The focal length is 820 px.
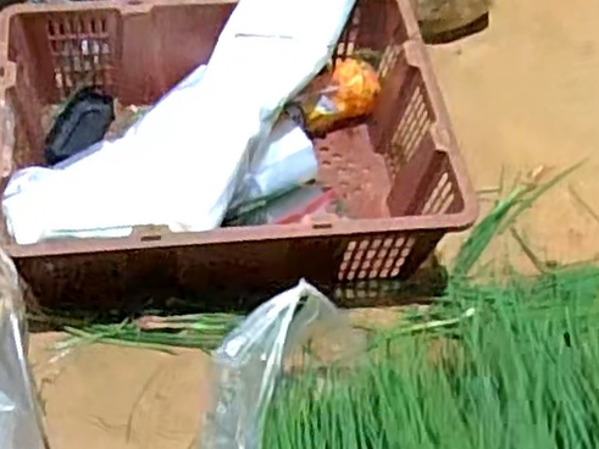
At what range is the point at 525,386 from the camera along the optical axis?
65.4cm

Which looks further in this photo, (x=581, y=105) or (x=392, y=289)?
(x=581, y=105)

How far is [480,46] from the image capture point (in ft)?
3.752

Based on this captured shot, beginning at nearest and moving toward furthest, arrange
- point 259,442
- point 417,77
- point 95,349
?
1. point 259,442
2. point 95,349
3. point 417,77

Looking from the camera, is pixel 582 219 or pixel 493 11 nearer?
pixel 582 219

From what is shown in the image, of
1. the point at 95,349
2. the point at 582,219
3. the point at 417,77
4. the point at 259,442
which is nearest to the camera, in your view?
the point at 259,442

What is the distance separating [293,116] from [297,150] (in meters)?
0.049

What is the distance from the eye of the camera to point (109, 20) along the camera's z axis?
920 millimetres

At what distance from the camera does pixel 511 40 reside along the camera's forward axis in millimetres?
1156

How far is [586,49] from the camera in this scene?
45.71 inches

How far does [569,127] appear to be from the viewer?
1.073 meters

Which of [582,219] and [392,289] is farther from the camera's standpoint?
[582,219]

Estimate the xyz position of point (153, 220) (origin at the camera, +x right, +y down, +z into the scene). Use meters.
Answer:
(-0.142, -0.004, 0.779)

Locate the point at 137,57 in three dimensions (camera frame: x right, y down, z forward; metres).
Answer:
(-0.194, -0.199, 0.966)

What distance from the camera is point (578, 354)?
2.134ft

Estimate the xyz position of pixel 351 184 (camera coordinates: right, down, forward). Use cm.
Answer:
(6.1, -4.7, 97.8)

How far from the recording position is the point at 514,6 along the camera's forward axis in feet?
3.926

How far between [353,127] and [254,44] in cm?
17.6

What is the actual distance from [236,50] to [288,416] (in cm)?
40.6

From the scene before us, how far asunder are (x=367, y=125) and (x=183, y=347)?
375mm

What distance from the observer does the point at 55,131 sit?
942 millimetres

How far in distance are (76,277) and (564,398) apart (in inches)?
18.14

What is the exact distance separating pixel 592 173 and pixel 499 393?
18.11 inches
